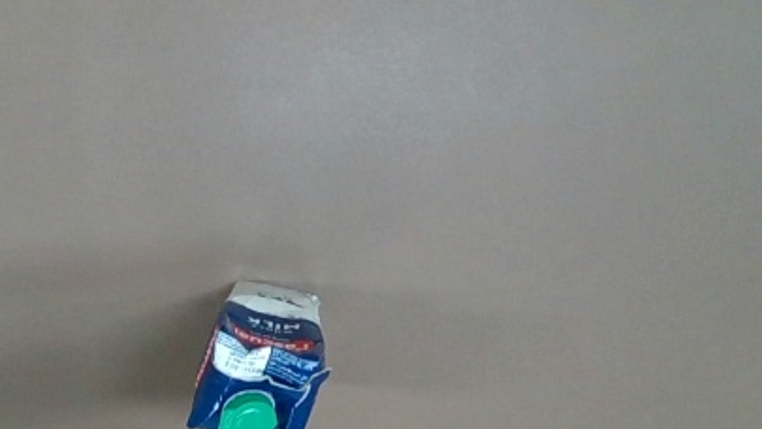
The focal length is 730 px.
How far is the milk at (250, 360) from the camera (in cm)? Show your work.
Real size ≈ 7.0 cm
Edges: (208, 347), (321, 383)
Size in the image = √((321 − 208)² + (383 − 347)²) = 119 px
Depth = focal length × real size / size in the image = 730 × 7.0 / 119 = 42.9 cm
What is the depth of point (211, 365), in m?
0.430
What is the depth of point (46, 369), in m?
0.626
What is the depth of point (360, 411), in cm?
63.5
